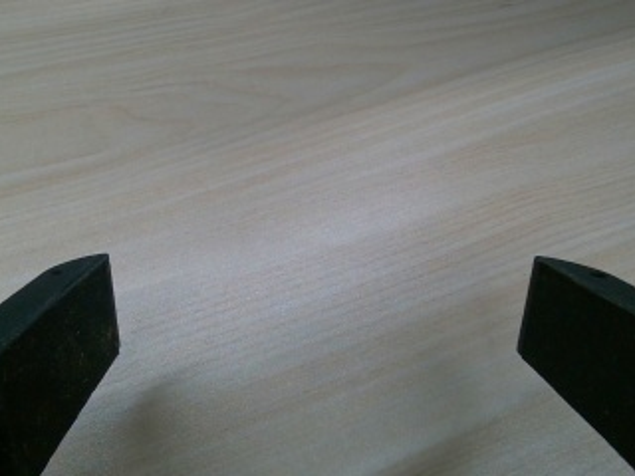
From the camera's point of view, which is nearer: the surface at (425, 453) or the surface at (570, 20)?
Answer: The surface at (425, 453).
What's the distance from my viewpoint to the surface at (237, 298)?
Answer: Around 16.5 centimeters.
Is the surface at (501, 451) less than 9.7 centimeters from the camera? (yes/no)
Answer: No.
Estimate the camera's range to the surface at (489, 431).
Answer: Around 15.1 centimeters.
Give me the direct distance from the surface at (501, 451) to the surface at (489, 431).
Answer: Around 0.7 centimeters.
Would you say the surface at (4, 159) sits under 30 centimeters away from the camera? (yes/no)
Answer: Yes.
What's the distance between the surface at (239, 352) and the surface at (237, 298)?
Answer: Around 2.1 centimeters.
